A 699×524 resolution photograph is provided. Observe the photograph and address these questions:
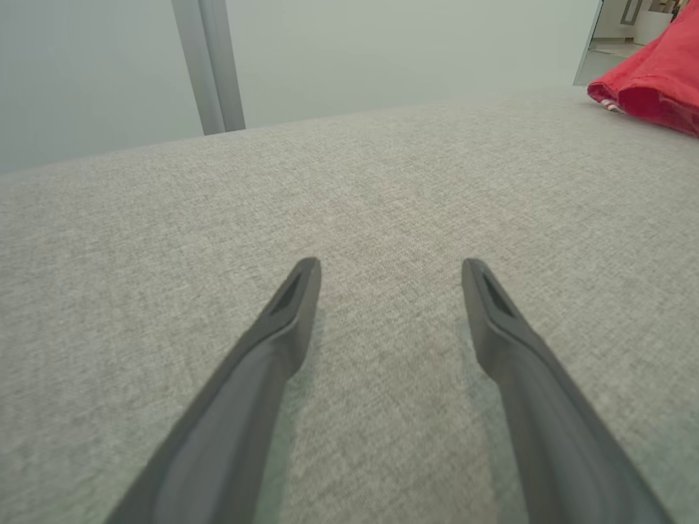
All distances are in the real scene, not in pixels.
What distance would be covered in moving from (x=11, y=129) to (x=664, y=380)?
653mm

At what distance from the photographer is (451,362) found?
100 millimetres

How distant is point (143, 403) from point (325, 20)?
644 mm

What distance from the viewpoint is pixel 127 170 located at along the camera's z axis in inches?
8.16

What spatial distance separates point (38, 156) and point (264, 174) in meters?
0.468

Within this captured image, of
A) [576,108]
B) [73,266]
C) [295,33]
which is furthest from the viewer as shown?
[295,33]

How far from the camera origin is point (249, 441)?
6.5 cm

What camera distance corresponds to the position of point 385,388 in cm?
9.5

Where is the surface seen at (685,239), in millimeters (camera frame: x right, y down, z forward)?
(156, -10, 147)

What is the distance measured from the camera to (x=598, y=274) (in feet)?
0.422

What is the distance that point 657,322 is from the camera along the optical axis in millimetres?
111

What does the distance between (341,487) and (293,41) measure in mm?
639

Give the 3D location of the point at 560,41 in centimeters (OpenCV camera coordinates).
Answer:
(55.8, -58.8, 85.9)

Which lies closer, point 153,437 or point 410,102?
point 153,437

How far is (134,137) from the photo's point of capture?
1.701 feet

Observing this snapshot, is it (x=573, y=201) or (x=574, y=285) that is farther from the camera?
(x=573, y=201)

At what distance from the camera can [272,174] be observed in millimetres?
193

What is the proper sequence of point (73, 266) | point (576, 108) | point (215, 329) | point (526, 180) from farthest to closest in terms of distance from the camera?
point (576, 108)
point (526, 180)
point (73, 266)
point (215, 329)

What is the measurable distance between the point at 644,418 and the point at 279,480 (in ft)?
0.310

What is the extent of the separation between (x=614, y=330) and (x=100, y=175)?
25.4cm

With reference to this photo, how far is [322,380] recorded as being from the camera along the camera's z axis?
0.097 metres

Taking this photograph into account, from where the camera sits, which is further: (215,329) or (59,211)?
(59,211)

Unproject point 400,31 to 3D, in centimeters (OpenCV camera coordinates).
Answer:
(9.5, -43.4, 63.9)
